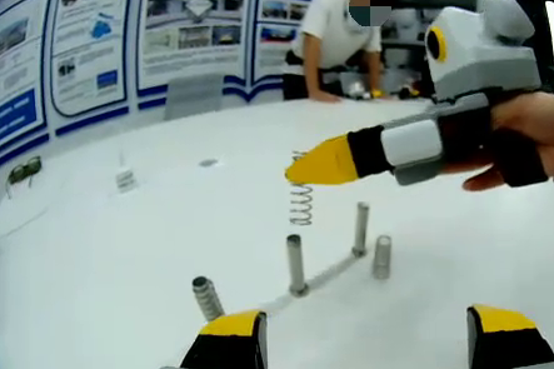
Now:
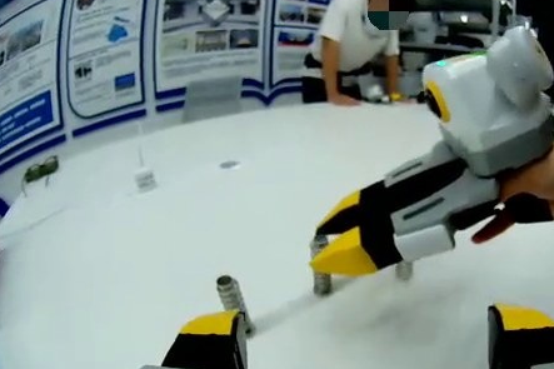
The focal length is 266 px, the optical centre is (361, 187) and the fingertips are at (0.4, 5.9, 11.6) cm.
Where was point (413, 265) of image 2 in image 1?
[390, 265]
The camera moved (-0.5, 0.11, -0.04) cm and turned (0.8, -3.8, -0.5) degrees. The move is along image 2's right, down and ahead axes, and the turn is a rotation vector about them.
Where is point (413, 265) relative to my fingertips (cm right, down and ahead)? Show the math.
Same point in image 1: (390, 265)
Lens distortion: small
Without the rotation = (390, 265) rotated by (-0.8, 3.8, 0.5) degrees = (407, 270)
Parallax in x = 407 − 413 = -6 px, too small to triangulate
Depth ≈ 25.7 cm
Right of the camera ≈ 5.2 cm
Down from the camera ≈ 7.9 cm
Offset = (right, down, depth) − fingertips = (5.2, 7.9, 25.7) − (0.4, 5.9, 11.6) = (4.8, 2.0, 14.1) cm
Between the fingers? no
